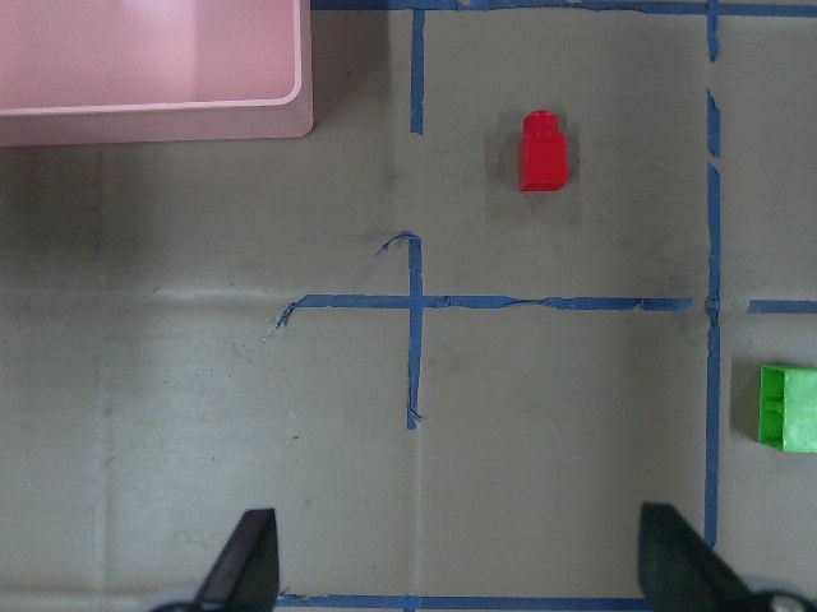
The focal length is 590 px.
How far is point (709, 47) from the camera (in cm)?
47.4
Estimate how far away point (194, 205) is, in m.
0.474
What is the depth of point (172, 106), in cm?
37.1
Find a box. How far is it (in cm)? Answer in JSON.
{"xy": [153, 121], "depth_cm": 40.3}
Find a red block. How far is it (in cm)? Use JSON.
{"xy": [540, 153], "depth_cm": 44.4}
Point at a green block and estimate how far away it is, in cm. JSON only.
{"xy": [789, 408], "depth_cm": 44.0}
